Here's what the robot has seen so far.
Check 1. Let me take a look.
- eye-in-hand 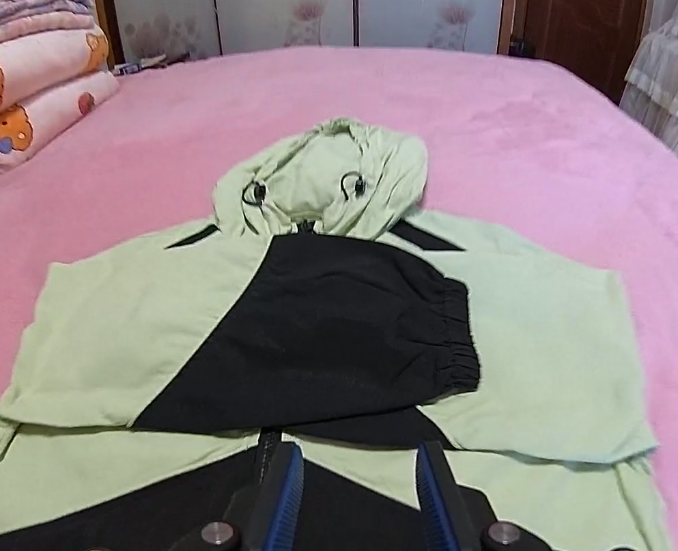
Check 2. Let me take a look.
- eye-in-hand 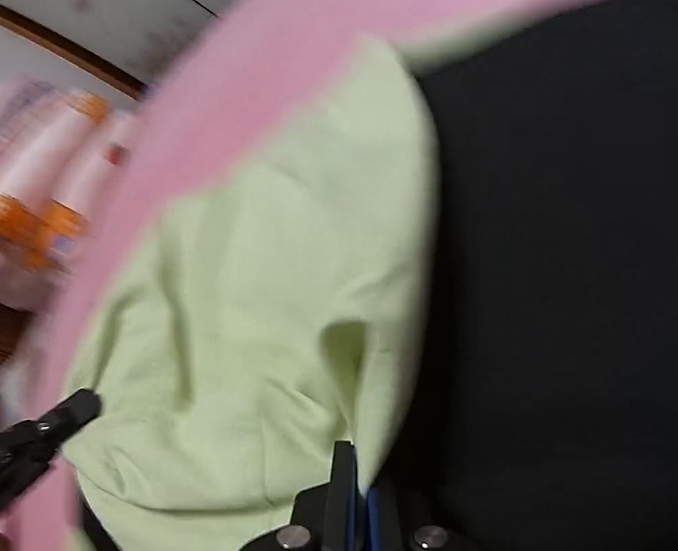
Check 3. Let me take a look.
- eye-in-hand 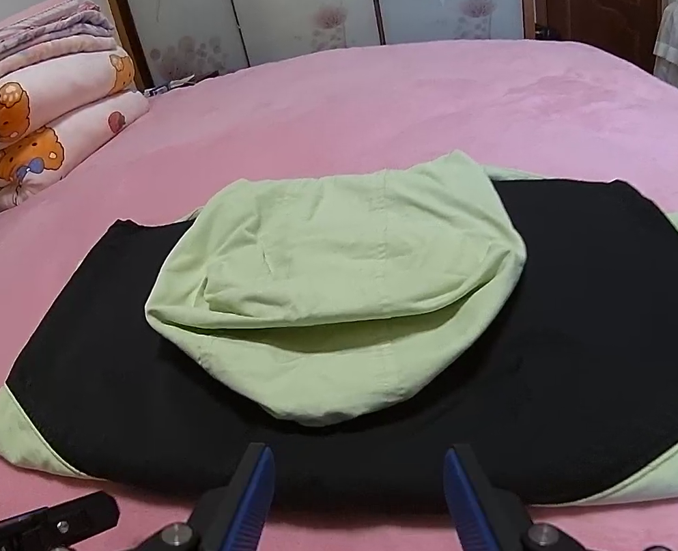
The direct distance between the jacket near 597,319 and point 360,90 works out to 27.8 inches.
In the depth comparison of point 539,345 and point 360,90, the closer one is point 539,345.
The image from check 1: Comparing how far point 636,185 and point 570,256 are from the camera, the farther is point 636,185.
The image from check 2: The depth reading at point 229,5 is 67.8 inches.
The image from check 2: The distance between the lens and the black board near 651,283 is 3.6 inches.
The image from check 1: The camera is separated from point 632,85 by 55.3 inches.
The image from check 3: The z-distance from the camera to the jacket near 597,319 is 8.6 inches.
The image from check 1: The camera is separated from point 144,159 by 26.6 inches.
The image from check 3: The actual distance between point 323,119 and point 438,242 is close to 17.8 inches.
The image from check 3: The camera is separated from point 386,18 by 70.2 inches.
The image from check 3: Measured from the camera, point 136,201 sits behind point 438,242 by 11.2 inches.
